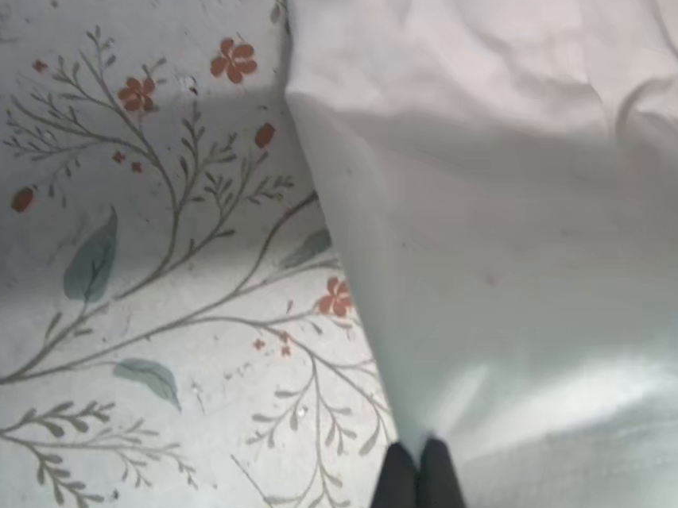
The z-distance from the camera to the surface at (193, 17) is 20.3 cm.
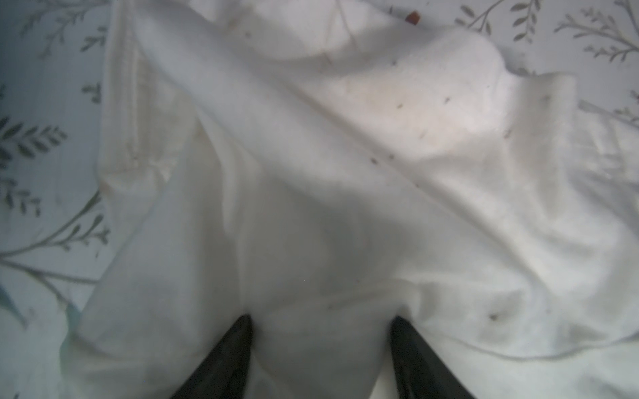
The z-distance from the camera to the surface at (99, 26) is 10.8 cm.
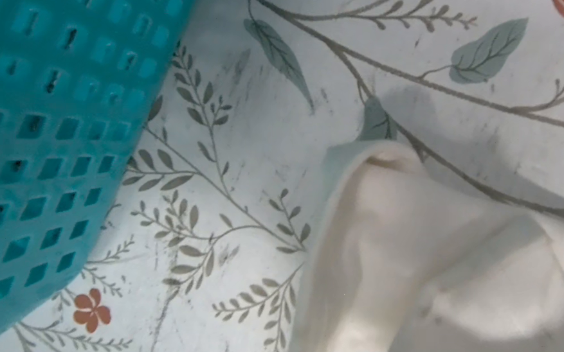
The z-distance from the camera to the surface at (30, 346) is 18.9 cm.
